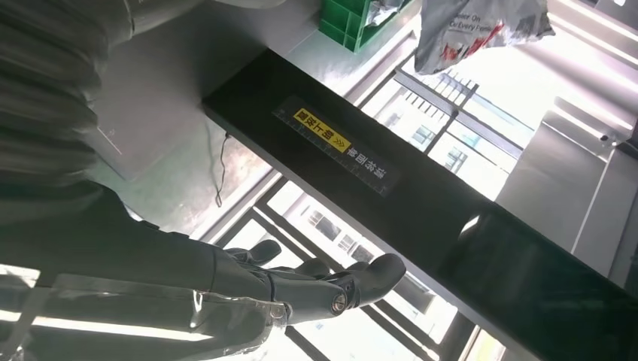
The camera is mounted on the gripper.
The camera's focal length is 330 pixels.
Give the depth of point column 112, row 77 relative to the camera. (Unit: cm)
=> Approximately 31.2 centimeters.
